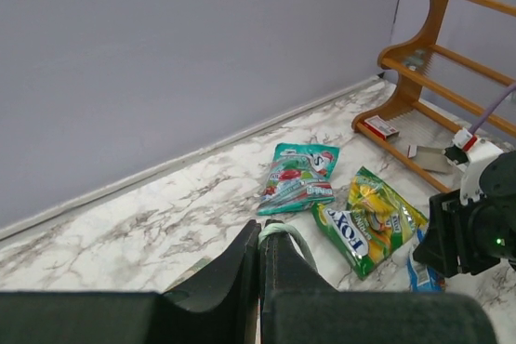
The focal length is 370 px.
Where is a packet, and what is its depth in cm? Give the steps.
Location: (297, 183)
Opposite edges: (269, 177), (329, 184)
Span in pixels = √((329 − 269)² + (184 − 177)²) = 60 px
Real span ≈ 10.2 cm
Distance from the camera = focal length × real span ÷ span in pixels = 370 × 10.2 ÷ 60 = 62.9 cm
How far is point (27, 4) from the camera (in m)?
0.45
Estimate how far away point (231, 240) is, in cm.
57.3
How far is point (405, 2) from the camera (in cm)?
86.1
